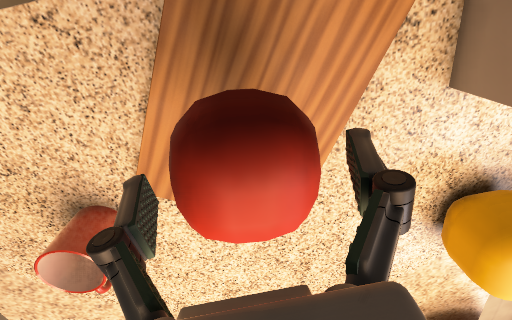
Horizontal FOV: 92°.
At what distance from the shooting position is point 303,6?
0.901 feet

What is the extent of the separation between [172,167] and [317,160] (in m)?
0.091

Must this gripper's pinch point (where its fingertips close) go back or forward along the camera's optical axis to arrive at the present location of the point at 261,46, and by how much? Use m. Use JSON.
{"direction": "forward", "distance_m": 0.133}

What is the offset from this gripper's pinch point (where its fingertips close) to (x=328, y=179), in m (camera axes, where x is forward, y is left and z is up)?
(0.252, -0.124, -0.026)

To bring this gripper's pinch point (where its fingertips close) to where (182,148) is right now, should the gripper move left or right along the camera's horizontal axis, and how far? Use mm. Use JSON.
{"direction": "left", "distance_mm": 37}

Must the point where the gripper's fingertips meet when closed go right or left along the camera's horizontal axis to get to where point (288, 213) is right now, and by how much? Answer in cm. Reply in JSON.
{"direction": "right", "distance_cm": 2.6}

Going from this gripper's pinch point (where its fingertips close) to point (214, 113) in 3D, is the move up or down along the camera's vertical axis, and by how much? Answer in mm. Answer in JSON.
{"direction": "up", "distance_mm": 34}

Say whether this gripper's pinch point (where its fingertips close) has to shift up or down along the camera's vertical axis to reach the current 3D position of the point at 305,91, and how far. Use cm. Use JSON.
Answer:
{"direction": "up", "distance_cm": 9.4}

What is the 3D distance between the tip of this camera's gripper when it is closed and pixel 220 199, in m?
0.027

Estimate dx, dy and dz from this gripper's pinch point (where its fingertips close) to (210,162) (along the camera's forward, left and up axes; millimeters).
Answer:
(-20, 20, 5)

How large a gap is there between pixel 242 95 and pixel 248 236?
93 mm

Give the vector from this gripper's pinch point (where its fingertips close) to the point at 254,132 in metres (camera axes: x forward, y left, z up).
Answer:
(-0.018, -0.005, 0.022)

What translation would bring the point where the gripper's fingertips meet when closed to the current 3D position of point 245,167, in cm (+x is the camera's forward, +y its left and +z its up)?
(-2.1, 0.0, 0.2)

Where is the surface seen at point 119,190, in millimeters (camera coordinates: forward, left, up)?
(394, 215, -48)

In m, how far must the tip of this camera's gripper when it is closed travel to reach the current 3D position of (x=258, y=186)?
0.020

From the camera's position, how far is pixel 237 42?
28.8 cm

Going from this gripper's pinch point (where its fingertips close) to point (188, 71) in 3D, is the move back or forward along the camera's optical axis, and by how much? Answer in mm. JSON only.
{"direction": "forward", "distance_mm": 142}

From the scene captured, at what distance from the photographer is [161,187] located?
37.8cm

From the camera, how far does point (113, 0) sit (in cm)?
27.3

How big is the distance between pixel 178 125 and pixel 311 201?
0.103 m
